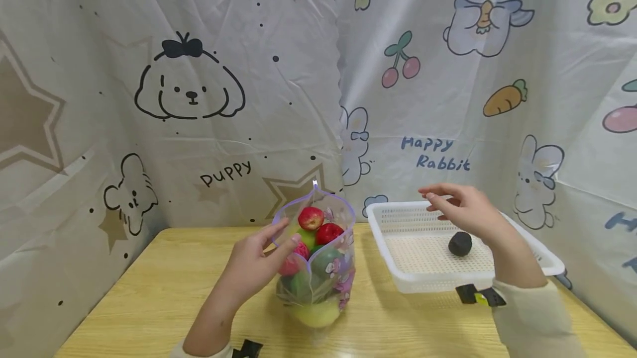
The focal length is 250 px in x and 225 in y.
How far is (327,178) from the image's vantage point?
67.8 centimetres

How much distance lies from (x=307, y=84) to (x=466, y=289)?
1.741 ft

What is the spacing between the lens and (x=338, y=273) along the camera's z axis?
40.1cm

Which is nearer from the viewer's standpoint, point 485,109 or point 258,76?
point 258,76

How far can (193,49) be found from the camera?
1.699 feet

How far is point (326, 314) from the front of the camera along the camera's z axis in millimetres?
444

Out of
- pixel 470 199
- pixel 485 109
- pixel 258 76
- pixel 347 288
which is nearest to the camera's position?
pixel 470 199

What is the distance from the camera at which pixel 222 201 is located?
0.694 m

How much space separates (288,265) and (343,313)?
174 mm

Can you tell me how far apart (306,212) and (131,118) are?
18.82 inches

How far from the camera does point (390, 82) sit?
0.604 m

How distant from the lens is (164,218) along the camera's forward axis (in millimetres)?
736

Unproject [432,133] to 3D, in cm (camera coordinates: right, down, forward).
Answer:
(30.1, -14.1, 68.9)

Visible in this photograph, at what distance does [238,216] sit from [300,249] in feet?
1.135

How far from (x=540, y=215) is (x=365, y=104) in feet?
1.683

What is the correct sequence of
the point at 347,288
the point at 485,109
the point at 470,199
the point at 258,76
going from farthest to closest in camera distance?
the point at 485,109 > the point at 258,76 > the point at 347,288 > the point at 470,199

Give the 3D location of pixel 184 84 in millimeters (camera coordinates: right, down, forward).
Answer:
(-309, -234, 547)

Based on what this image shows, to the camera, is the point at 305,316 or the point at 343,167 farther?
the point at 343,167

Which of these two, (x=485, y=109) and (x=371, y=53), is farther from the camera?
(x=485, y=109)

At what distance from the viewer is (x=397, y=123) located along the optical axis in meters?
0.672

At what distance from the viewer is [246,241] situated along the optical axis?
328 millimetres

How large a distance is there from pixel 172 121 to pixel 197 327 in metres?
0.505

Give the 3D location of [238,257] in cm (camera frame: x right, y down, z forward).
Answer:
(-10.8, 11.0, 31.3)
